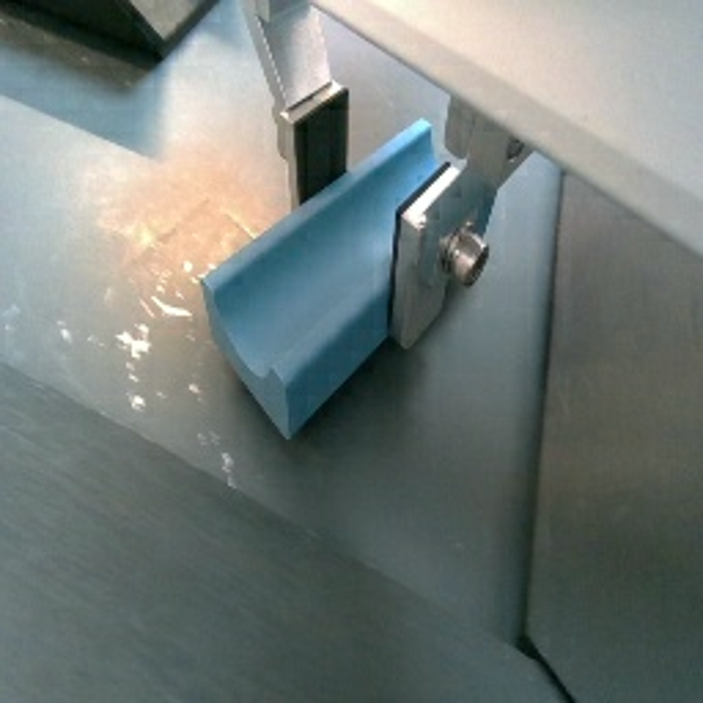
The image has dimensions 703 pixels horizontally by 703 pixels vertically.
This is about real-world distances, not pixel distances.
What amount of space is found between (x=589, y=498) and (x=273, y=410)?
8.8 cm

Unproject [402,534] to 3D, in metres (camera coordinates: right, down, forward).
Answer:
(0.017, 0.040, 0.125)

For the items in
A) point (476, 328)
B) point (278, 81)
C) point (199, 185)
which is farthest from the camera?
point (199, 185)

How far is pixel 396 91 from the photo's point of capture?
22.6 cm

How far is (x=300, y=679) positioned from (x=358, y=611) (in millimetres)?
22

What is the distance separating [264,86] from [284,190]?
6.1 centimetres

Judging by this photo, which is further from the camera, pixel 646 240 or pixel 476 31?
pixel 646 240

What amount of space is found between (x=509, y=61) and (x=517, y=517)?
0.325 ft

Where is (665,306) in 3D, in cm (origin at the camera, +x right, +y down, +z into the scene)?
(9.5, -1.0, 12.5)

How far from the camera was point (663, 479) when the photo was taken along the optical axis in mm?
103

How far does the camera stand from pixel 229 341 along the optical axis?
12.6 cm

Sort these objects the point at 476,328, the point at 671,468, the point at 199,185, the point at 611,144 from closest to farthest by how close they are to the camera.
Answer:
the point at 611,144 → the point at 671,468 → the point at 476,328 → the point at 199,185

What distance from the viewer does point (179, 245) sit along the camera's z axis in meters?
0.17

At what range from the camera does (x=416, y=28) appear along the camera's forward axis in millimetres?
76

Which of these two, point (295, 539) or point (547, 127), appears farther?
point (295, 539)

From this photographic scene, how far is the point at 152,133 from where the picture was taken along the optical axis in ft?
0.64

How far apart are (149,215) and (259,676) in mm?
145

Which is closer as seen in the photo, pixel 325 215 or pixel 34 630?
pixel 34 630

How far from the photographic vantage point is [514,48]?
0.219 feet

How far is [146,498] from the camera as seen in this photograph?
99mm

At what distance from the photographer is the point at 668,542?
9.6 centimetres

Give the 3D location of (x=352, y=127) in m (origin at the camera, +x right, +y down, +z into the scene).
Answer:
(0.005, -0.082, 0.209)
